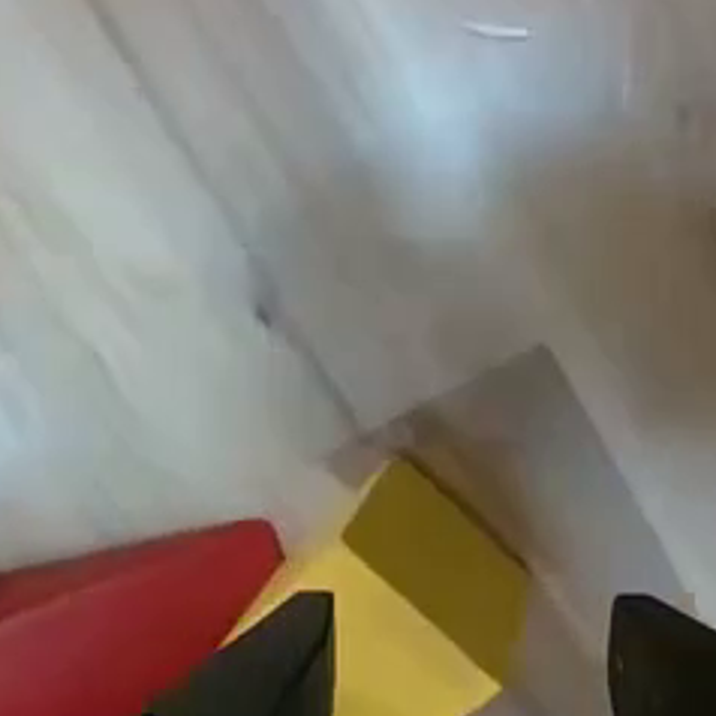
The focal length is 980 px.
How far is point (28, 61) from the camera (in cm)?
14.1
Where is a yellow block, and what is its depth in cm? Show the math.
Location: (398, 621)
Opposite edges: (310, 550), (471, 712)
Size in the image = √((471 - 310)² + (712 - 550)²) = 228 px
True size ≈ 3.1 cm
Distance = focal length · true size / size in the image = 980 · 3.1 / 228 = 13.3 cm
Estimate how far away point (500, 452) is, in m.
0.15
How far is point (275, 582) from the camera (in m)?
0.15
